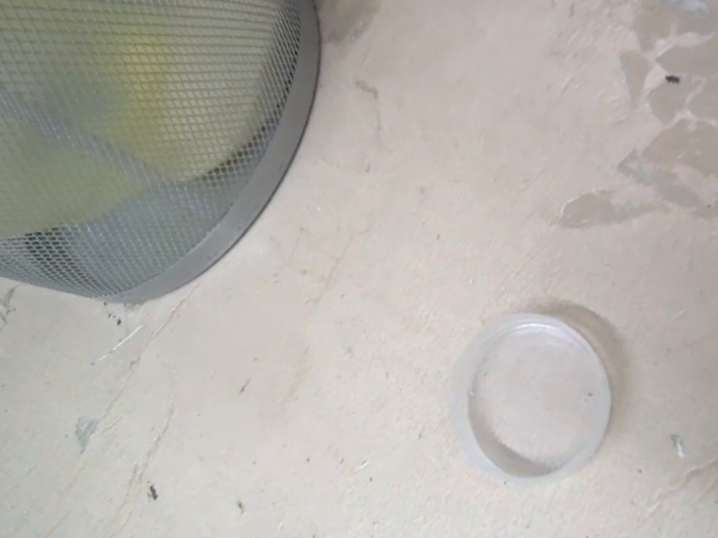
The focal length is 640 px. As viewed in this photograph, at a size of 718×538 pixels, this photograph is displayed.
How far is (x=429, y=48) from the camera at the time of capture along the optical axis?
0.991 ft

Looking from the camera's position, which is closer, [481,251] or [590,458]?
[590,458]

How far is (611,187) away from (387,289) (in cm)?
10.0

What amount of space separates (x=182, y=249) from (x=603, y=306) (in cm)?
20.1

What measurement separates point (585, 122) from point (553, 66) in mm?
30

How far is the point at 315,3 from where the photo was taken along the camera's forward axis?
356 millimetres

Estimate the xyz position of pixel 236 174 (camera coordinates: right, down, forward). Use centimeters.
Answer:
(-5.5, -4.1, 31.0)

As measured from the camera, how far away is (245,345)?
0.308m

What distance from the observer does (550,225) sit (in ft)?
0.791

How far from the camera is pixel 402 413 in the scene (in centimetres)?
25.2

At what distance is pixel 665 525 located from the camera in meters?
0.189

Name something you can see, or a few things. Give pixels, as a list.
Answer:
- small clear lid [539, 394]

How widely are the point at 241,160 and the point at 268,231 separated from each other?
0.113 ft

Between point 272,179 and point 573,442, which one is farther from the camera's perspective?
point 272,179

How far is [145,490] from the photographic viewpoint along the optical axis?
1.036 feet

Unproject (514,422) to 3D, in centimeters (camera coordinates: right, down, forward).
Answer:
(5.7, 5.2, 22.6)

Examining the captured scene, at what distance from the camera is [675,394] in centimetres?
19.8

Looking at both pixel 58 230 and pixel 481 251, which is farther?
pixel 58 230
